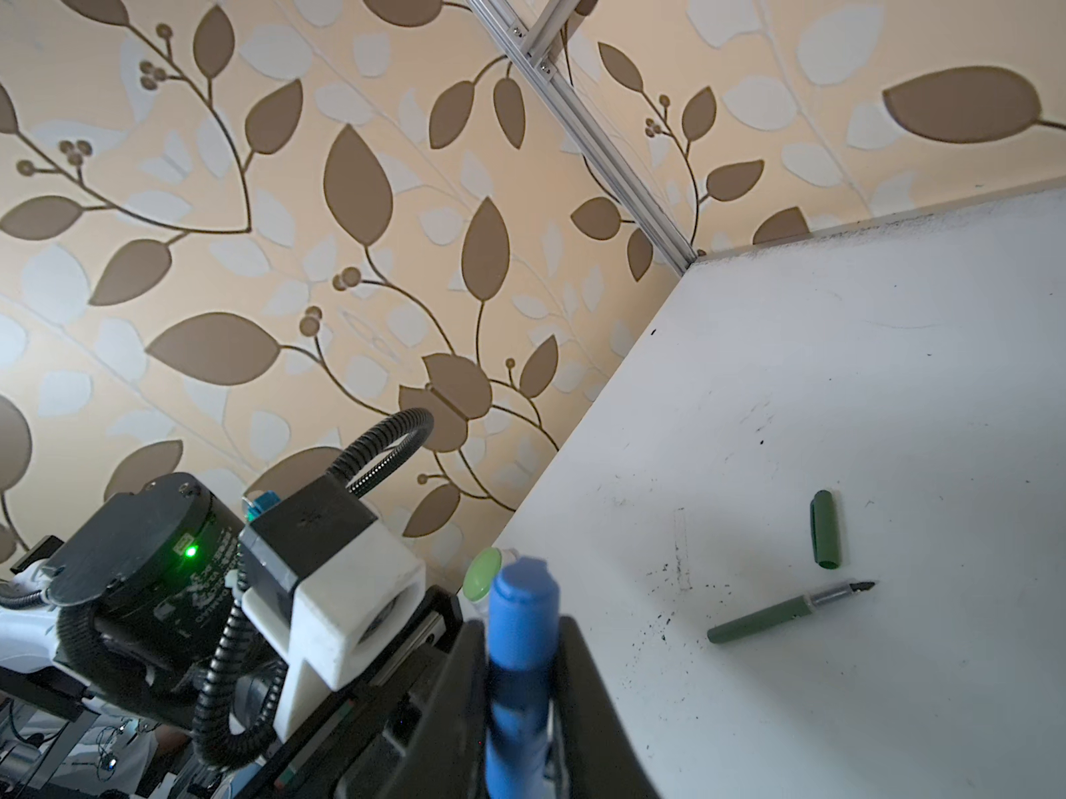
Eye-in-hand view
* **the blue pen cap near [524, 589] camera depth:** 79 mm
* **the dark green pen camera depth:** 322 mm
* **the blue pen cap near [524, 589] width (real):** 12 mm
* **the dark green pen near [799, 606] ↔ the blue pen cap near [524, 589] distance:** 335 mm
